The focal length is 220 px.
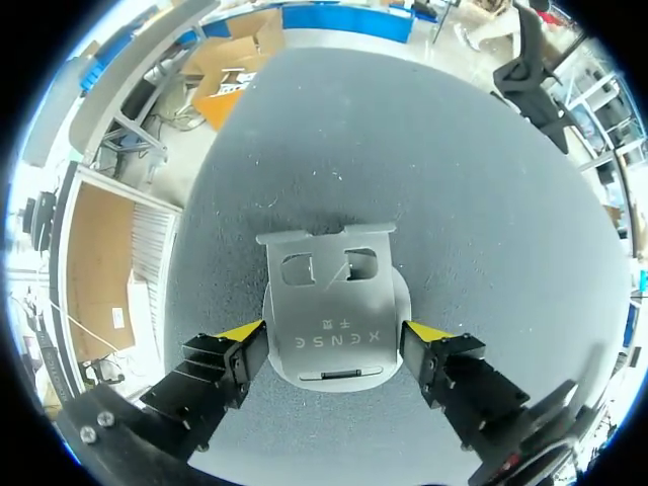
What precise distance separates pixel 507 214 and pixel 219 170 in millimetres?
214

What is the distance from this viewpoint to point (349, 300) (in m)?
0.097

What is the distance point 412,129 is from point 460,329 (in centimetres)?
14.1

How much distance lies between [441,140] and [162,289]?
1.087m

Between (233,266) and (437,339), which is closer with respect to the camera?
(437,339)

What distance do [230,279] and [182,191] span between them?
1135mm

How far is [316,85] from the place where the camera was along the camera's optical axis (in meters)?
0.131

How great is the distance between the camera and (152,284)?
73.4 centimetres

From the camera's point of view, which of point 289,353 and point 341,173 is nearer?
point 289,353

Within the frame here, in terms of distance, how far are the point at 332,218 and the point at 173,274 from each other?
117 mm

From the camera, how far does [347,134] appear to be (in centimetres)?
12.6

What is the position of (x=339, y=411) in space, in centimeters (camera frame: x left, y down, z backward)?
(-0.4, 10.5, -11.0)

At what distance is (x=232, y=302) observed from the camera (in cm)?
11.6

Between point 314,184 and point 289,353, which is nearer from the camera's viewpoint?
point 289,353

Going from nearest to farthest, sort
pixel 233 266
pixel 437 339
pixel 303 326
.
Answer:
pixel 437 339
pixel 303 326
pixel 233 266

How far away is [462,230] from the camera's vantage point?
4.71 inches

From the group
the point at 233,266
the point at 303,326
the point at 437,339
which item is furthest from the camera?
the point at 233,266

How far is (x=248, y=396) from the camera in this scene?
0.111 m

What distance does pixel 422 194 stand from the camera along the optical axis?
122mm

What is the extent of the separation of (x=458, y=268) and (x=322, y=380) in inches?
4.17

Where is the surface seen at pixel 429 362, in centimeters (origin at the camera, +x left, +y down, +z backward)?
(-3.8, 4.4, -6.9)

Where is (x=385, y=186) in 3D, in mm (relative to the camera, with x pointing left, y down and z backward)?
(-32, -38, -122)

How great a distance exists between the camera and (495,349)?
0.367 ft
